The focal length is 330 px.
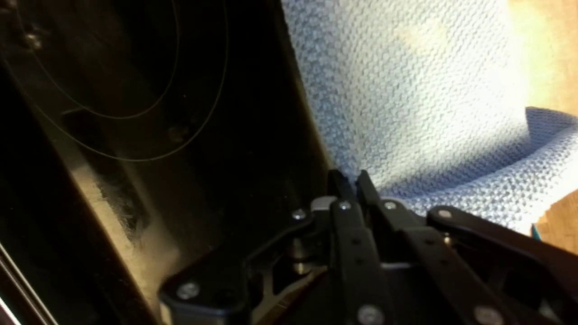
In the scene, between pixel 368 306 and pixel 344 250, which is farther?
pixel 344 250

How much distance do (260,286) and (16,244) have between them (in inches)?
21.95

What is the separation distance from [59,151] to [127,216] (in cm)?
15.6

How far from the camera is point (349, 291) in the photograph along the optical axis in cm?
7.5

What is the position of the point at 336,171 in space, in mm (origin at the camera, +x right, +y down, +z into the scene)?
(23, 4, 165)

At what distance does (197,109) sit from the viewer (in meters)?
0.742

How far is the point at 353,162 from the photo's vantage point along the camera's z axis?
6.31 inches

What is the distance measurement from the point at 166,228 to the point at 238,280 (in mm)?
639

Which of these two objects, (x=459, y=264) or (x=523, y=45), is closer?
(x=459, y=264)

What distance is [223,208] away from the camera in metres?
0.816

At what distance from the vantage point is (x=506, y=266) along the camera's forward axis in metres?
0.103

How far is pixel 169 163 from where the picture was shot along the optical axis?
714mm

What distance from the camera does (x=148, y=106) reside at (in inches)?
26.93

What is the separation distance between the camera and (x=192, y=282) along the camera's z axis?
0.089 meters

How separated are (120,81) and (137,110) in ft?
0.203

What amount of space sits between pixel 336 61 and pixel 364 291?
11.3 centimetres

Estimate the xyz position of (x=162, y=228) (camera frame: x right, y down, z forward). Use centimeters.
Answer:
(-25.8, 13.1, 66.7)

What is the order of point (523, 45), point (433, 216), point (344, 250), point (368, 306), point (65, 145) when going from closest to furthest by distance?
point (368, 306), point (344, 250), point (433, 216), point (65, 145), point (523, 45)

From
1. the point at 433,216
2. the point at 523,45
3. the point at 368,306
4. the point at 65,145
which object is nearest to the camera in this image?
the point at 368,306

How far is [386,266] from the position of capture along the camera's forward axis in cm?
9.8

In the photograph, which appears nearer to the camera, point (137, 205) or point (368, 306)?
point (368, 306)

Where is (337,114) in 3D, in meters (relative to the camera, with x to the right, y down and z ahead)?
(0.023, -0.023, 0.160)

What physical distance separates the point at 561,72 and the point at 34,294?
132.7cm
